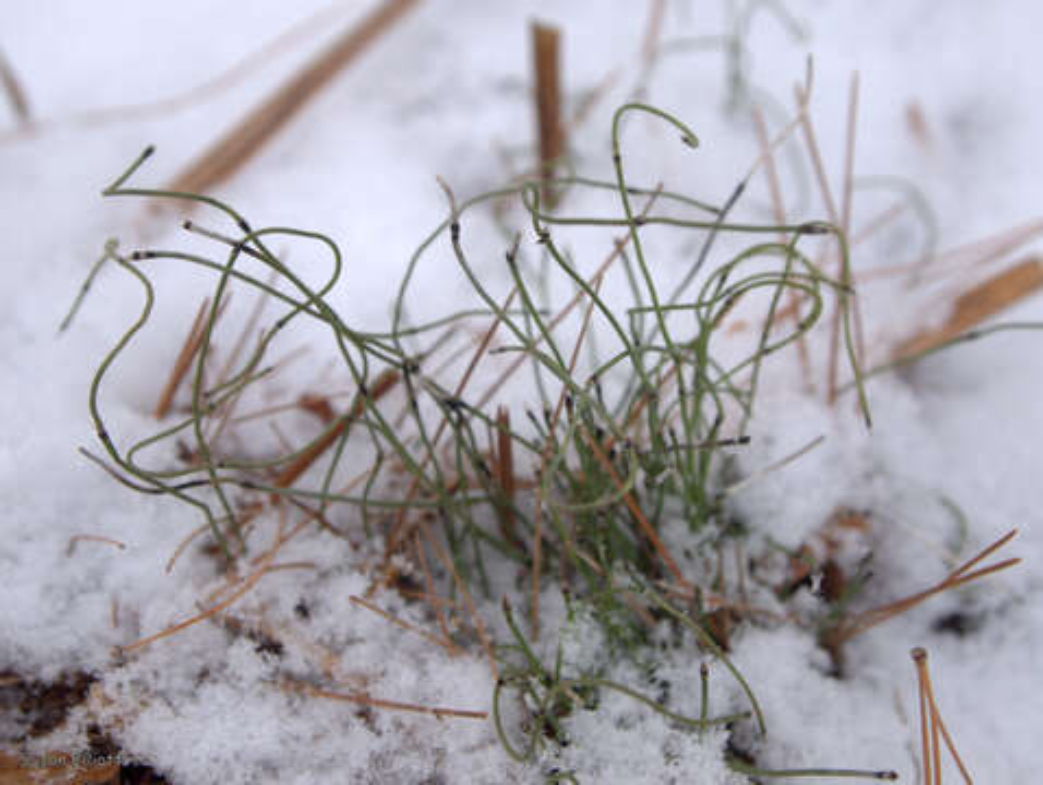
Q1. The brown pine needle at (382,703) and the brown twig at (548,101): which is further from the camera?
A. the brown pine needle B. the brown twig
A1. B

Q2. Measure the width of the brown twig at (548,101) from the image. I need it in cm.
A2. 0.6 cm.

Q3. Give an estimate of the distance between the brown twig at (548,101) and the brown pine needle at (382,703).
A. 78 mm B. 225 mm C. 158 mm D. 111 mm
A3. C

